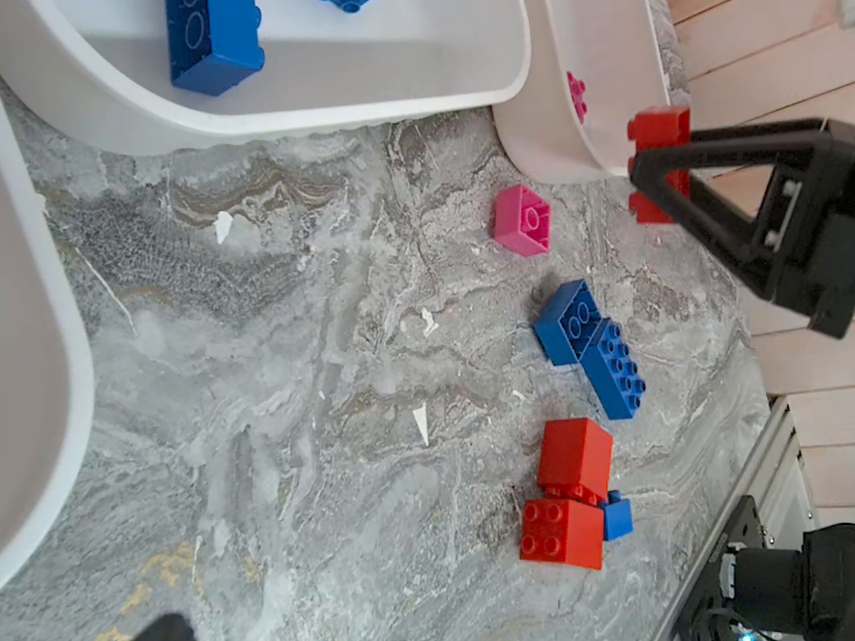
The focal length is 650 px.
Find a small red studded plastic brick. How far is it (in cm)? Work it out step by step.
Location: (564, 528)
Endpoints: (524, 527), (602, 538)
Size in pixels = sqrt((602 - 524)**2 + (538 - 527)**2) = 79 px
True size ~ 4.7 cm
Depth = focal length * true size / size in pixels = 650 * 4.7 / 79 = 38.7 cm
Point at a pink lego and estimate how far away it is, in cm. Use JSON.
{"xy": [518, 206], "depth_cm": 39.4}
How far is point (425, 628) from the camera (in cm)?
31.0
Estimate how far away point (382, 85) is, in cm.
34.3
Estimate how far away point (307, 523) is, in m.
0.270
